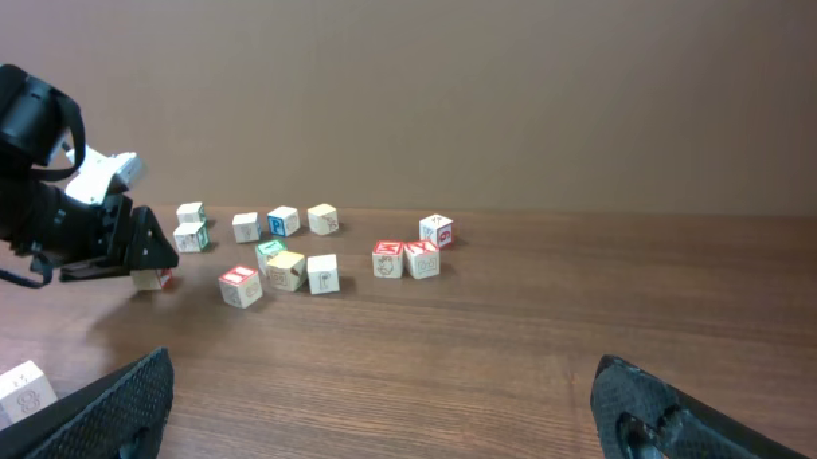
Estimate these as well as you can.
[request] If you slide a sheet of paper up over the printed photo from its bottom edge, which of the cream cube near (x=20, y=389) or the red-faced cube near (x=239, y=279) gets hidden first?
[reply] the cream cube
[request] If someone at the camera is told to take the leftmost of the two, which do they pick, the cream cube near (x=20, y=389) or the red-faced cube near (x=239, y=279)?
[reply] the cream cube
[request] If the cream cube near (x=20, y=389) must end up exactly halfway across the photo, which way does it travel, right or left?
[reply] right
